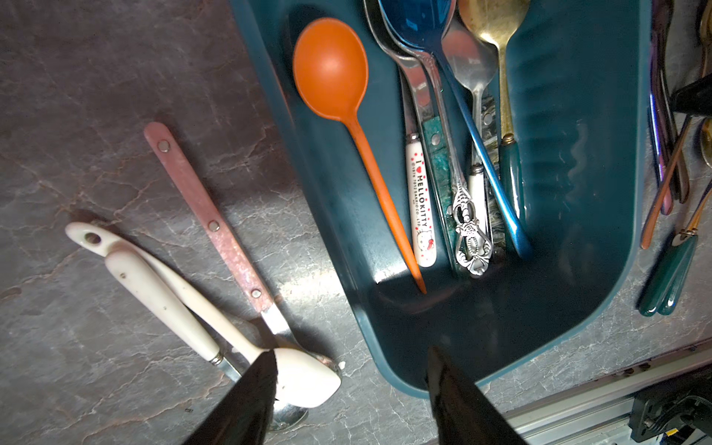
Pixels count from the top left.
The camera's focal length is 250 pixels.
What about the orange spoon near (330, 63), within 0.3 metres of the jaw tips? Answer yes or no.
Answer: Yes.
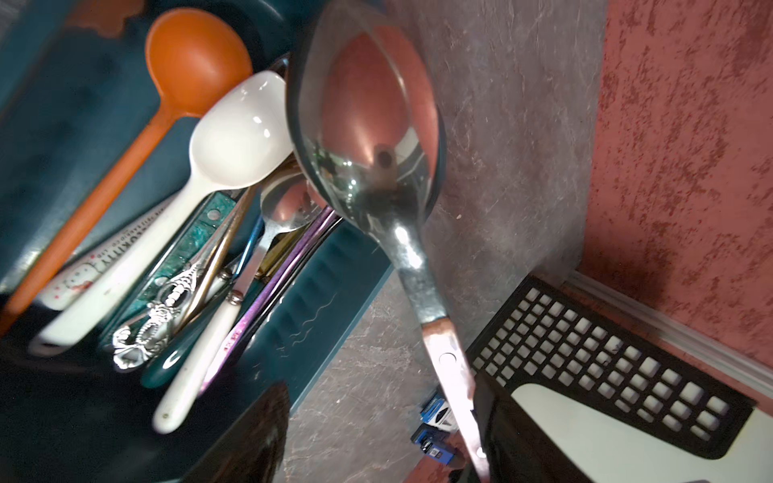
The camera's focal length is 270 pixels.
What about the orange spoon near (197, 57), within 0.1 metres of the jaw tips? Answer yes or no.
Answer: No.
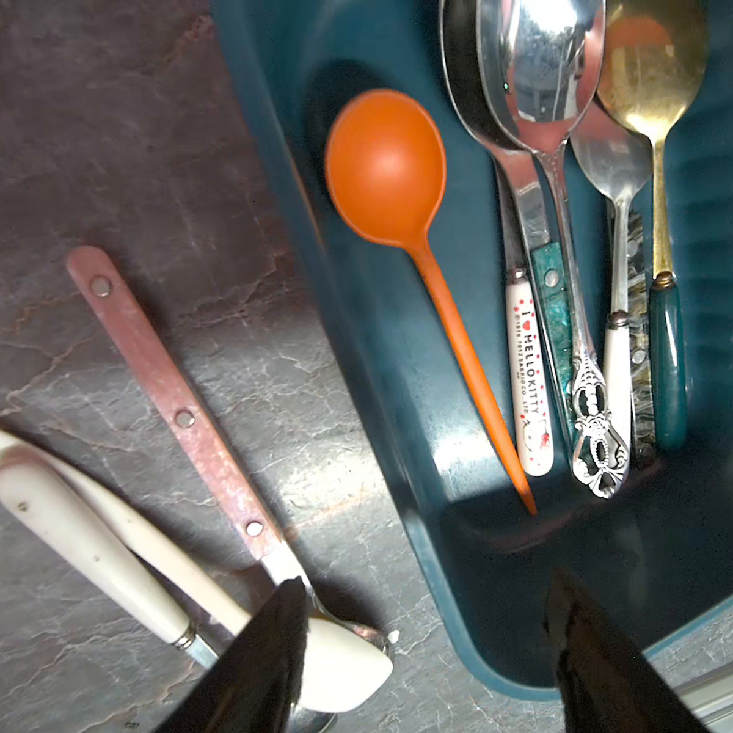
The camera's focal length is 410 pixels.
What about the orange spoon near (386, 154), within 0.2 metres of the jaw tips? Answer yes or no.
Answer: Yes.
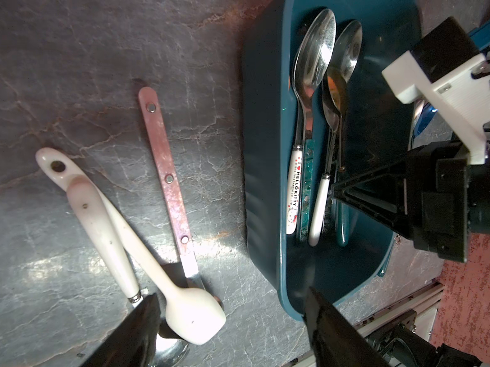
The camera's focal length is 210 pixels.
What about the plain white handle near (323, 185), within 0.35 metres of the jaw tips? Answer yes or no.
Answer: Yes.
